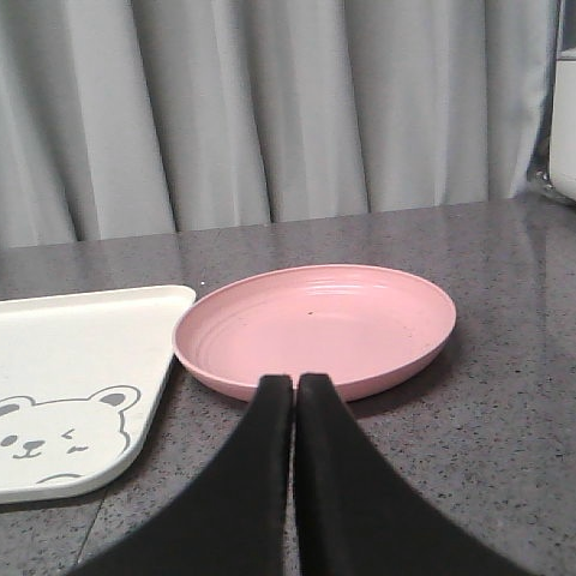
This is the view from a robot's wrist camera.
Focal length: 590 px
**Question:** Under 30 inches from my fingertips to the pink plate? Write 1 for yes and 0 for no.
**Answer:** 1

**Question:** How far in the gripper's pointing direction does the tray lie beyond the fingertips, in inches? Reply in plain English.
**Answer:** Looks like 11.1 inches.

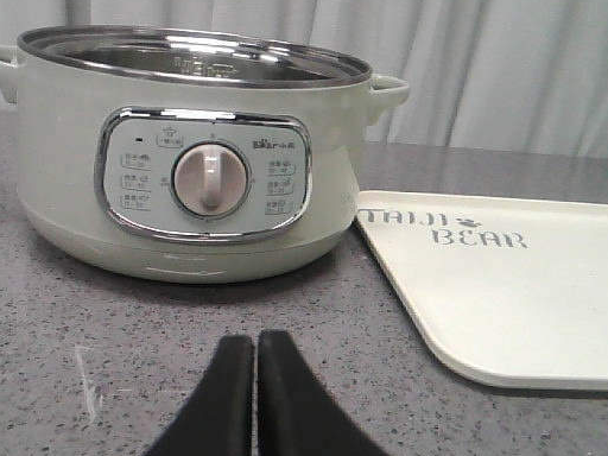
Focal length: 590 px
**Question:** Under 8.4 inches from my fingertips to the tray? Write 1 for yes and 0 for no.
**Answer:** 0

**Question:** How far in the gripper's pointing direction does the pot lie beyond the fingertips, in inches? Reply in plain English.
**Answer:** Looks like 7.8 inches.

